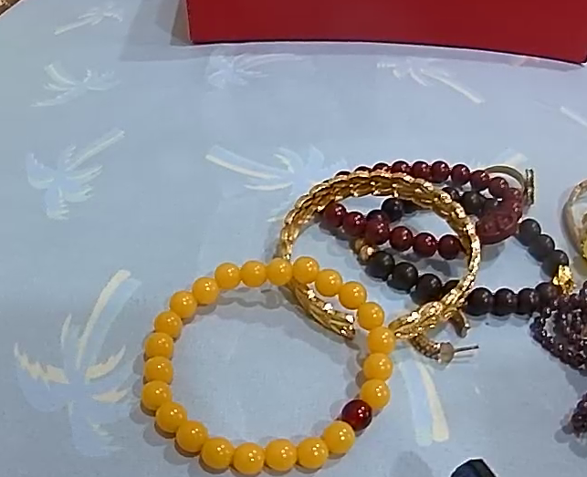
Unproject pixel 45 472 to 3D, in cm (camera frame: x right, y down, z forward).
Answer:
(-5.9, 5.6, 11.7)

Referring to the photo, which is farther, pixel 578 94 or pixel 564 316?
pixel 578 94

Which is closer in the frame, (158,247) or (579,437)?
(579,437)

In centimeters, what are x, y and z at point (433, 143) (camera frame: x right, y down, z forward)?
(5.8, -3.9, 22.4)

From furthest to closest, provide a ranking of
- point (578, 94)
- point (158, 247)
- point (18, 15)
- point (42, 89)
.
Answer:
1. point (18, 15)
2. point (578, 94)
3. point (42, 89)
4. point (158, 247)

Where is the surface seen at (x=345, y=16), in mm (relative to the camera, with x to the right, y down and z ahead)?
(30, -118, 283)

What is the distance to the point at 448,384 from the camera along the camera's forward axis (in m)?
0.14

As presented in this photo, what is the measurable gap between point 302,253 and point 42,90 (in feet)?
0.54

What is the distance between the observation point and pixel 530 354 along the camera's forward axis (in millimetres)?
151

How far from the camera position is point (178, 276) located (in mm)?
165

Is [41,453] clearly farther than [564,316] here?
No

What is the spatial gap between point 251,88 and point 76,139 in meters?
0.08

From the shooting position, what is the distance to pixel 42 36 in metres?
0.30

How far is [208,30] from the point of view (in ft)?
0.92

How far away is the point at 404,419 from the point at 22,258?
12.8 centimetres

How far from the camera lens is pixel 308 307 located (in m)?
0.15

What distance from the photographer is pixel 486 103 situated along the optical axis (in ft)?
0.83

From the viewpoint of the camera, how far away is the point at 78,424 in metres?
0.13

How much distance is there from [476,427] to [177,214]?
4.54 inches

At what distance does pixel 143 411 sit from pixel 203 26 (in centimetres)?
21.5

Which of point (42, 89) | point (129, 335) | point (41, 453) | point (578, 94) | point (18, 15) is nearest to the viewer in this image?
point (41, 453)

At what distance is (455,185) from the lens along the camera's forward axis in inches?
8.04

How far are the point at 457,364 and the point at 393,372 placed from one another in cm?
1.9
